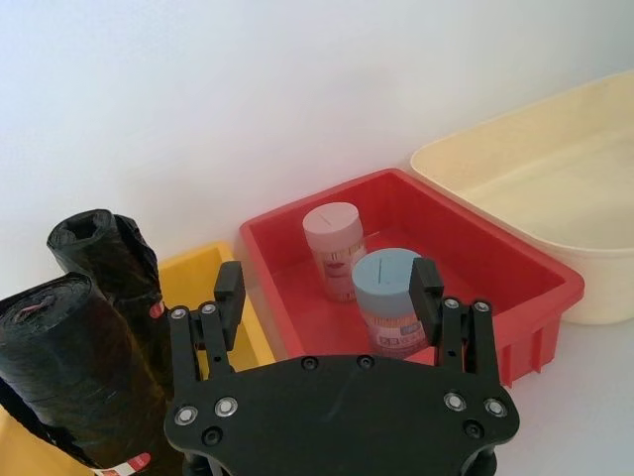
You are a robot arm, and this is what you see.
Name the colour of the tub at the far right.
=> Cream or pale yellow
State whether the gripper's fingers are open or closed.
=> Open
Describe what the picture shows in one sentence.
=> A black gripper reaches toward a red bin holding two lidded containers, with a yellow bin holding black plastic rolls on the left and an empty cream tub on the right.
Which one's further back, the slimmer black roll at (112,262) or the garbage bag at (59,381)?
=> slimmer black roll
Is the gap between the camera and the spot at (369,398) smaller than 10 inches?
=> Yes
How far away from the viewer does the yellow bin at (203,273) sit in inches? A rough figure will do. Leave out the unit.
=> 15
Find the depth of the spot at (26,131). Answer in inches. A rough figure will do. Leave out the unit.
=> 12
